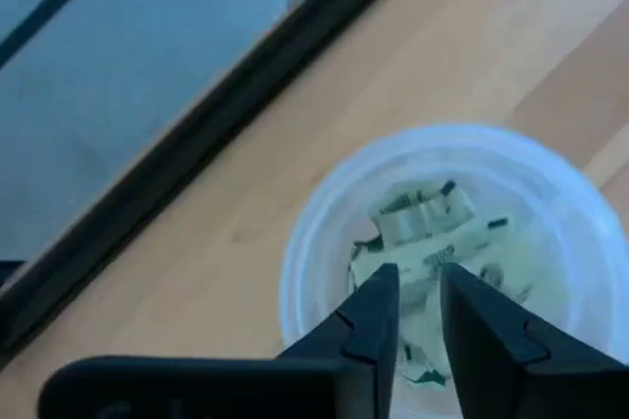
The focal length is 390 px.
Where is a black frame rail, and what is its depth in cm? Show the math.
Position in the image: (187, 148)
Edge pixels: (147, 154), (183, 190)
Size in pixels = sqrt((183 - 147)^2 + (190 - 154)^2) = 51 px
True size ≈ 2.6 cm
Distance from the camera = focal length * true size / size in pixels = 390 * 2.6 / 51 = 19.9 cm
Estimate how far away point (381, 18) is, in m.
0.220
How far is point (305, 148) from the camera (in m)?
0.215
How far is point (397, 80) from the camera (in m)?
0.215
